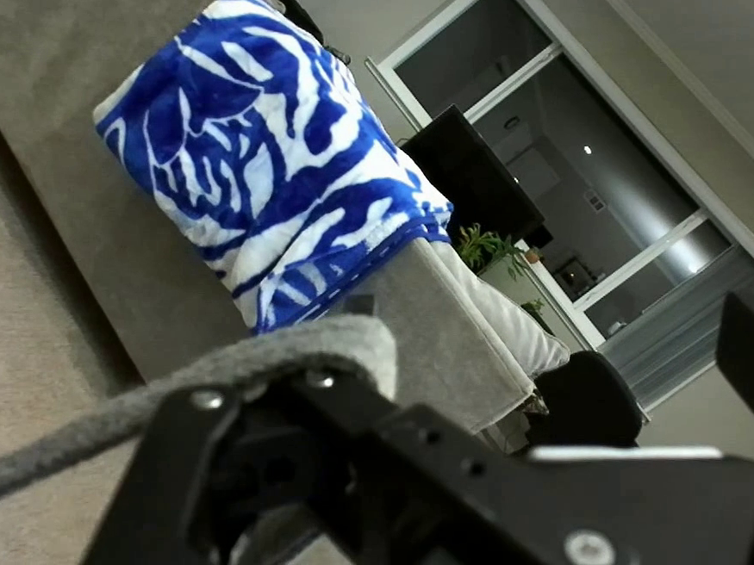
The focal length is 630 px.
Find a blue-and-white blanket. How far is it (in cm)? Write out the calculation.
Location: (239, 127)
Edge pixels: (174, 39), (361, 278)
Apparent span = √((361 - 174)² + (278 - 39)²) = 303 px
Real span ≈ 57.0 cm
Distance = focal length × real span / apparent span = 630 × 57.0 / 303 = 118.5 cm
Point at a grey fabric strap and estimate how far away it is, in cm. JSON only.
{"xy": [342, 344], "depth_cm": 12.6}
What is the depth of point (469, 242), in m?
3.750
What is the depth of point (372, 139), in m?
1.158
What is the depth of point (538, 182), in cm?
440.5
